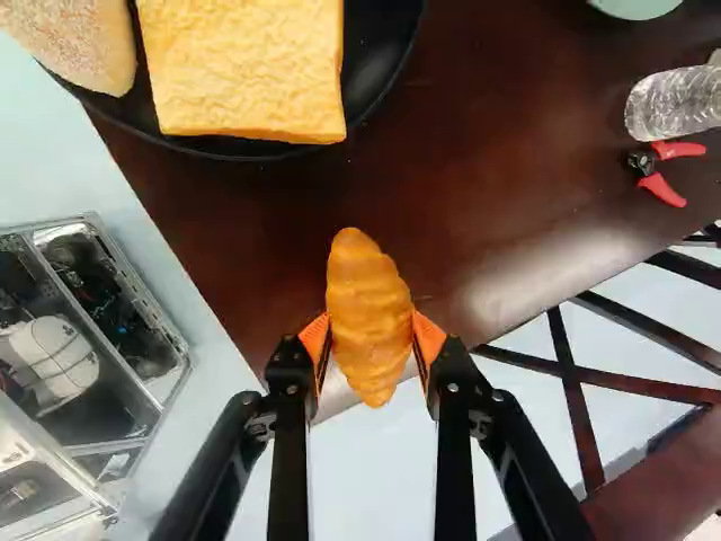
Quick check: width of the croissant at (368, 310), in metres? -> About 0.05 metres, judging by the image.
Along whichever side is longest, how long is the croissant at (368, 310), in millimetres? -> I make the croissant at (368, 310) about 126 millimetres.
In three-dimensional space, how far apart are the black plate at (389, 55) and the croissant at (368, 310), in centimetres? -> Around 17 centimetres.
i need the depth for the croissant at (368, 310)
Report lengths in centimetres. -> The camera is 17 centimetres from the croissant at (368, 310).
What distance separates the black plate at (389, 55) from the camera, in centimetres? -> 18 centimetres.
